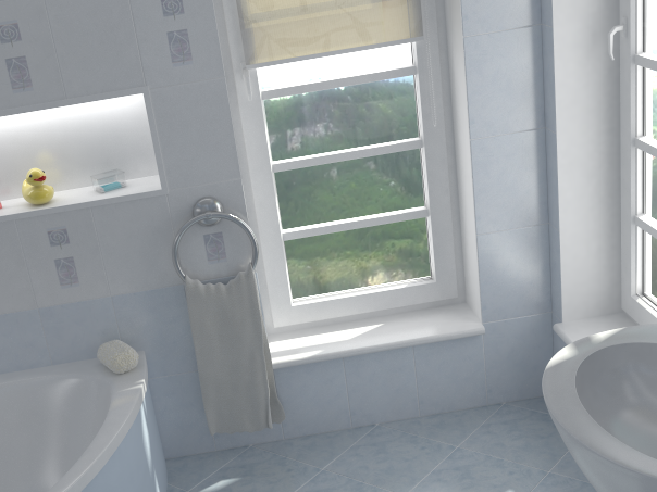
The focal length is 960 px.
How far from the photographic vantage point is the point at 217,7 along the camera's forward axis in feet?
10.5

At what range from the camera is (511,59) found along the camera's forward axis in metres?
3.18

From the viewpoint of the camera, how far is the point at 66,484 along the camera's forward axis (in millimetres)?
2539

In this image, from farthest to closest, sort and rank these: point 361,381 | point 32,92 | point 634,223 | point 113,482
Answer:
point 361,381 > point 634,223 > point 32,92 > point 113,482

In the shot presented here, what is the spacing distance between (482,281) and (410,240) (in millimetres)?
309

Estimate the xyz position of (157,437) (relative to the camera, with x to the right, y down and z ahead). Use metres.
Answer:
(-0.59, 0.66, 3.25)

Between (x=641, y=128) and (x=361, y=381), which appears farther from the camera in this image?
(x=361, y=381)

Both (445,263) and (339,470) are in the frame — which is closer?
(339,470)

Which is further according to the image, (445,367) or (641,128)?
(445,367)

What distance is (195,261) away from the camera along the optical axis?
3.24 m

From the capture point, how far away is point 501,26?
10.3ft

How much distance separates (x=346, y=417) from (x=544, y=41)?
145 cm

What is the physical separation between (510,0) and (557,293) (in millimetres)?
998

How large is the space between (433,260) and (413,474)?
802 mm

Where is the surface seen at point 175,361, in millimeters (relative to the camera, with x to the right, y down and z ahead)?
(-537, 405, 3347)

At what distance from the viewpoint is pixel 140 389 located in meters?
3.04

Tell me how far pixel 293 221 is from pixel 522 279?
83 cm

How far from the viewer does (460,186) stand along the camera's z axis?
3.46 meters

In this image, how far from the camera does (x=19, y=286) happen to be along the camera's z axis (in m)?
3.18

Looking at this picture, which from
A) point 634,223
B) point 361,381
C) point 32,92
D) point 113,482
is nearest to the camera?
point 113,482

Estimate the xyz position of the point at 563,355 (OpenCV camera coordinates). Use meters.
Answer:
(0.50, 0.23, 2.07)

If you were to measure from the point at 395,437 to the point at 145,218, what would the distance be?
1.18m

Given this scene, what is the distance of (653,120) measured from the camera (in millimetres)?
2964
